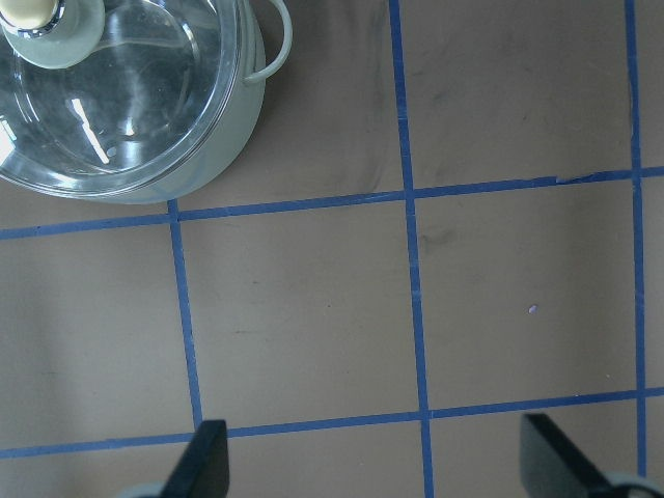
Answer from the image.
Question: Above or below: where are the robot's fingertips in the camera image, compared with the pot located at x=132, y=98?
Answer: Below.

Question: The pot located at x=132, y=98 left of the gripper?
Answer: Yes.

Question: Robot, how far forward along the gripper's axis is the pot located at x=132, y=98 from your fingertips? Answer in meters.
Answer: 0.284 meters.

